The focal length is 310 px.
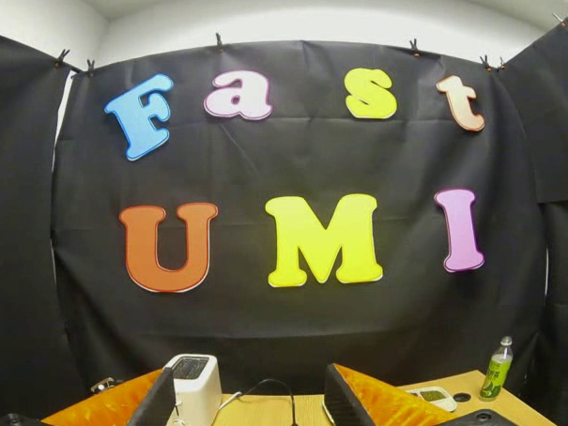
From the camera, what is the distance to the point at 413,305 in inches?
31.52

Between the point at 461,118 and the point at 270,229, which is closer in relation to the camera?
the point at 270,229

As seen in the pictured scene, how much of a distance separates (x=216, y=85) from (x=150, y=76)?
256mm

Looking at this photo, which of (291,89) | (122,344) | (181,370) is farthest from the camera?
(291,89)

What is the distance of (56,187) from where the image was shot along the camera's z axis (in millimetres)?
777

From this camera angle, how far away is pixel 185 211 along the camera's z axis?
0.821 metres

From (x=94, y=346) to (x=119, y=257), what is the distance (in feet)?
1.145

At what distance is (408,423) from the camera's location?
74mm

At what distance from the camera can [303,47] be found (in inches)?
37.70

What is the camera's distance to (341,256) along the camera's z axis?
0.835 meters

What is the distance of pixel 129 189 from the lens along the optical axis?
2.701 ft

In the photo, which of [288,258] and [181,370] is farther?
[288,258]

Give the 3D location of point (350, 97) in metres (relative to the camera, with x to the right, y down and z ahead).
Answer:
(0.229, -0.447, 0.933)

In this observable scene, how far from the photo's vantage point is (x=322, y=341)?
773 millimetres

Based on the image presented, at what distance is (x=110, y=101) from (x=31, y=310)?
2.696 ft

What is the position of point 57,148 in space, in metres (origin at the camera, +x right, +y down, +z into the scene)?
(-0.764, -0.278, 0.798)

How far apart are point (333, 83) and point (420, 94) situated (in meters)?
0.329

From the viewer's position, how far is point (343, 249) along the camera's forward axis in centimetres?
83.8

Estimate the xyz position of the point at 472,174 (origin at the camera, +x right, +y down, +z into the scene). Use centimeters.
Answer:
(64.6, -16.7, 87.8)

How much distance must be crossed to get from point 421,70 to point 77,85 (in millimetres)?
1321

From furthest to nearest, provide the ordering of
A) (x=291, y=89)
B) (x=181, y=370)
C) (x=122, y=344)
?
(x=291, y=89), (x=122, y=344), (x=181, y=370)

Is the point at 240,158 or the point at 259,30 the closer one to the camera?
the point at 240,158

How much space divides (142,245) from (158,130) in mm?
411
